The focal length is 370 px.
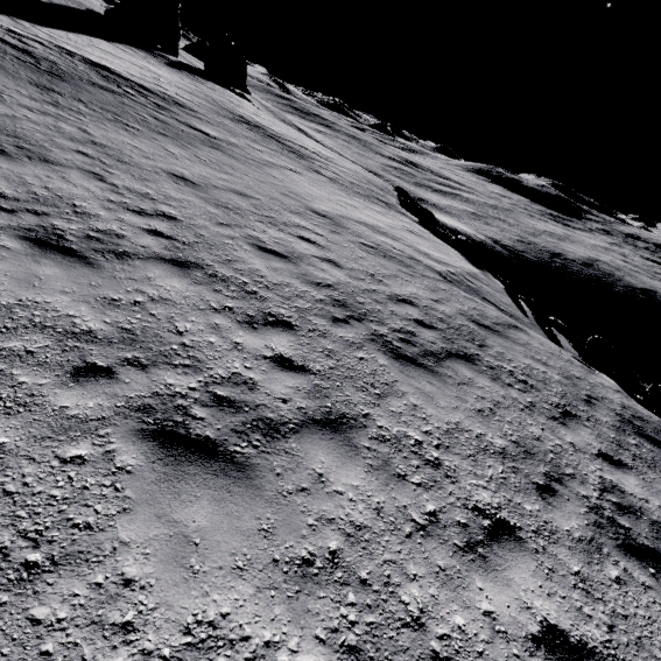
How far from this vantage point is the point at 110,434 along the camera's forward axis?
3458mm

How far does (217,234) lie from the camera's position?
831 cm

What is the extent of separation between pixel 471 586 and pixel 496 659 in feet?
1.75

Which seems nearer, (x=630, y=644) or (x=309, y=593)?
(x=309, y=593)

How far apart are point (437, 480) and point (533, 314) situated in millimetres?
13517

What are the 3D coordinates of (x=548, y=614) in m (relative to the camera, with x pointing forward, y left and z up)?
(3.58, -2.08, -2.72)

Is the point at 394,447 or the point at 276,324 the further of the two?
the point at 276,324

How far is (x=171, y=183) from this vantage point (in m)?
9.94

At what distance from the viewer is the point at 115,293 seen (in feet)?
17.2

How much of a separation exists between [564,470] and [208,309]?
596cm

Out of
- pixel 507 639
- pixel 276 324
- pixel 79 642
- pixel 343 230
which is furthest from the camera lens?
pixel 343 230

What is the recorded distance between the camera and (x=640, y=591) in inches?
167

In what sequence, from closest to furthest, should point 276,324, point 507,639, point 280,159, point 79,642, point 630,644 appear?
point 79,642
point 507,639
point 630,644
point 276,324
point 280,159

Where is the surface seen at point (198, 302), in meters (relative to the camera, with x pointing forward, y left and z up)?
(5.80, 2.05, 0.44)

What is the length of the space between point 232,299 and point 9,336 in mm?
2964

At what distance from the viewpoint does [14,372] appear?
362 cm

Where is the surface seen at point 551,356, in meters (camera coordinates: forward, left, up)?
(9.79, -5.79, -0.66)

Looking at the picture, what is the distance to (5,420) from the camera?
126 inches

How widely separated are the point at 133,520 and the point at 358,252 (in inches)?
368

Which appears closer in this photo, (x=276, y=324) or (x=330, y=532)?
(x=330, y=532)

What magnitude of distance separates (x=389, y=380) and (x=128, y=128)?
12898mm

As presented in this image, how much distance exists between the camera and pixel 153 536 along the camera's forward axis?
2888 mm

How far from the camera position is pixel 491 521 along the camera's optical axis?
428cm
